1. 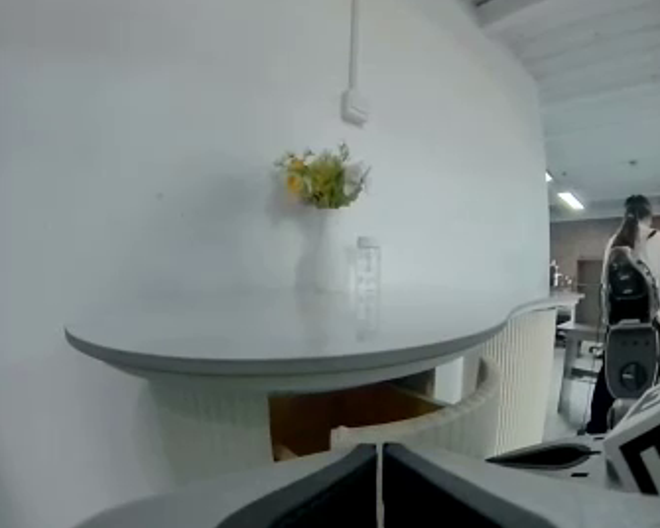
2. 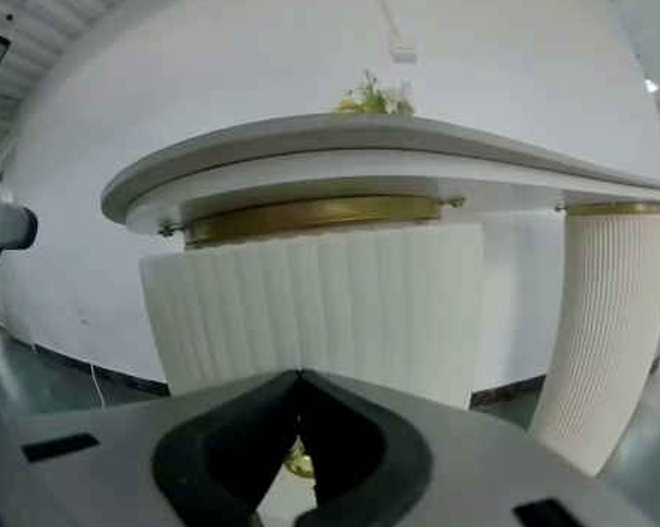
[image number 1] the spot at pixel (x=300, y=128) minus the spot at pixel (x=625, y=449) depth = 75.4 cm.
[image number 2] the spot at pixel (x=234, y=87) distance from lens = 66.8 cm.
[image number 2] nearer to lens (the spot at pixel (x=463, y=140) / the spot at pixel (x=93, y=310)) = The spot at pixel (x=463, y=140).
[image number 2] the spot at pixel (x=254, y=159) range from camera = 10.9 cm.
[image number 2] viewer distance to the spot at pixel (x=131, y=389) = 82.1 cm.
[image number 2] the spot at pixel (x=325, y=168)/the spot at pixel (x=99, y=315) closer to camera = The spot at pixel (x=325, y=168).
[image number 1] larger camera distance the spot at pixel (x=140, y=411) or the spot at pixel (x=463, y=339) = The spot at pixel (x=140, y=411).
